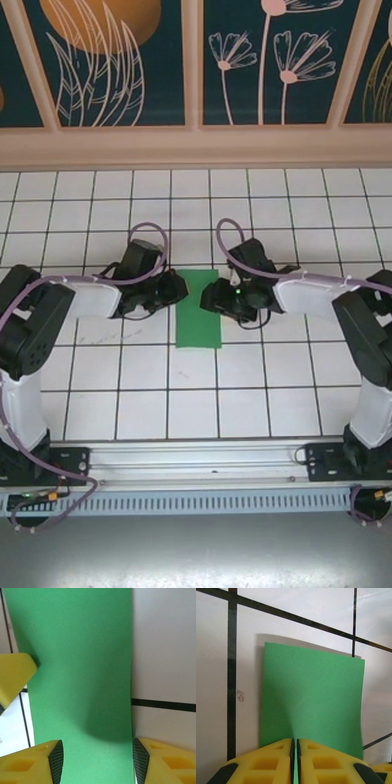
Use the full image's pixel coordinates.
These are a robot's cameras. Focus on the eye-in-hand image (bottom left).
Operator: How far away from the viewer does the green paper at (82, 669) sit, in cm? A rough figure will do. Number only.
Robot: 10
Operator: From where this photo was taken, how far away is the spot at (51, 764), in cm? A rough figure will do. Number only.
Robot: 8
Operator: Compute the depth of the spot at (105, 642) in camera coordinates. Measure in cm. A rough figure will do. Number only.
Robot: 9
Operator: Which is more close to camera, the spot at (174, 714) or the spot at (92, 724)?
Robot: spot at (174, 714)
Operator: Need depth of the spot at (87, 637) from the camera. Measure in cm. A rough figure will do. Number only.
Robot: 10
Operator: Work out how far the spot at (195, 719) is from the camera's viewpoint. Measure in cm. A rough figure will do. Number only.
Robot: 8
